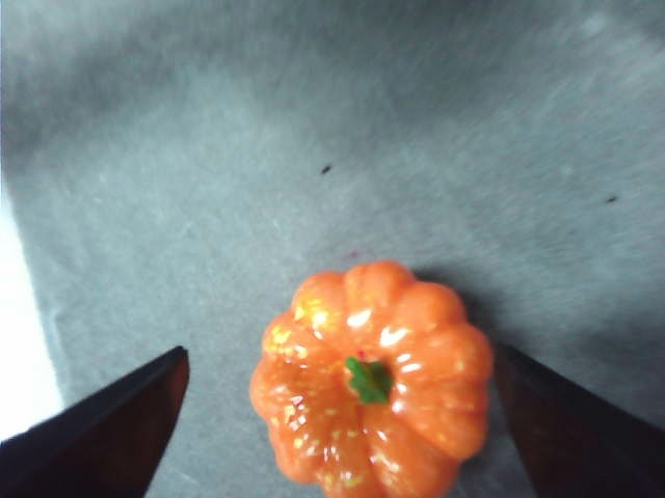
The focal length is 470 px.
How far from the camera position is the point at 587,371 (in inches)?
7.11

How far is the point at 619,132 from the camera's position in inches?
7.77

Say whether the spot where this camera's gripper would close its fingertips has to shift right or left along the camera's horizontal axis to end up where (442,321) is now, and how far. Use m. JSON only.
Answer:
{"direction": "right", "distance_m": 0.031}

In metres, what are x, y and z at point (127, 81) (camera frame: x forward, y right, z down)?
(0.246, -0.111, -0.087)

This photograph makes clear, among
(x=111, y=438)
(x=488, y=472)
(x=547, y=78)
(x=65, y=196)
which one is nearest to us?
(x=111, y=438)

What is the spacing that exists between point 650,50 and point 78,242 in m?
0.28

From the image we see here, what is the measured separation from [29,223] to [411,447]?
0.22 m

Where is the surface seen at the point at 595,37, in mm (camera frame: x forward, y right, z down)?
(208, 113, -93)

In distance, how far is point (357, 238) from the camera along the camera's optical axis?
0.680 ft

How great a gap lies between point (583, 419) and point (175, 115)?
22.1 centimetres

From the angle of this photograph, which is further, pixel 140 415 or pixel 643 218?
pixel 643 218

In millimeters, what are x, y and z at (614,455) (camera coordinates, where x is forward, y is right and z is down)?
(76, 44, 34)

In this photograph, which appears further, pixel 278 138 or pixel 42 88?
pixel 42 88

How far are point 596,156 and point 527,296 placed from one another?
66 mm

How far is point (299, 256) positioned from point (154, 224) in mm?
74

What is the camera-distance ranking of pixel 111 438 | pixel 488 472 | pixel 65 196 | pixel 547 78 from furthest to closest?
pixel 65 196
pixel 547 78
pixel 488 472
pixel 111 438

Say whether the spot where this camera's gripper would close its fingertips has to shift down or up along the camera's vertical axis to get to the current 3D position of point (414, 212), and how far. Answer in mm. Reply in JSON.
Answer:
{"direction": "up", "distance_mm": 45}

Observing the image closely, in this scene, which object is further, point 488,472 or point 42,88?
point 42,88

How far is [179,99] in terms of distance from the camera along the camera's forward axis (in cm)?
23.8

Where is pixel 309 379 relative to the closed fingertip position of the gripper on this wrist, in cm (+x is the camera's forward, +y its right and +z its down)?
(2.6, -1.1, 1.2)

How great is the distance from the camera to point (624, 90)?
20.1 cm

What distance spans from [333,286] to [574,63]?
0.15 metres

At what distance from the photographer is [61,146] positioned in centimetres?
24.4

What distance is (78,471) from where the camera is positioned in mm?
80

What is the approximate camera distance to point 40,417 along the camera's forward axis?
8.46 inches

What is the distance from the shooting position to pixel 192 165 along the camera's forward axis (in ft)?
0.75

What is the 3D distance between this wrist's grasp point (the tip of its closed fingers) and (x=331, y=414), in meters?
0.03
